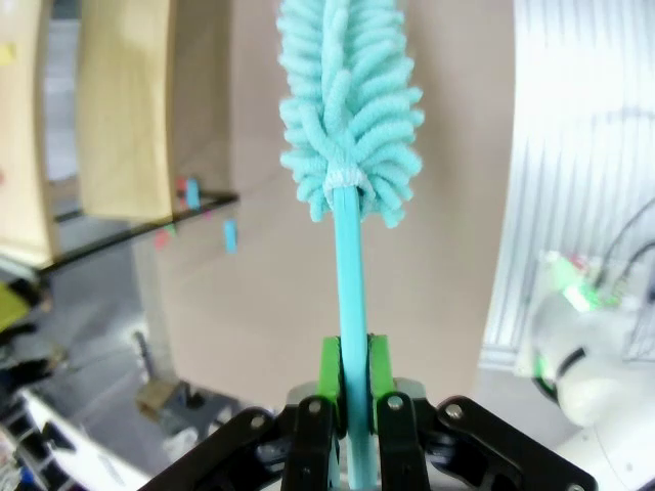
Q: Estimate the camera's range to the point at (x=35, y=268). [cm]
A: I'd estimate 27.4 centimeters.
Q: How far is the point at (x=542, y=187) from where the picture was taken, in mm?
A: 551 millimeters from the camera.
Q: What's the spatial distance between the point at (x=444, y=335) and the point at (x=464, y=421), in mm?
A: Just about 468 millimeters.
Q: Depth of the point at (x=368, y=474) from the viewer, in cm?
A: Depth: 12.0 centimeters.
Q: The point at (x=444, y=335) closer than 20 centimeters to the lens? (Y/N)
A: N
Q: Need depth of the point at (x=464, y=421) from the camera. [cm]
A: Roughly 9.2 centimeters.
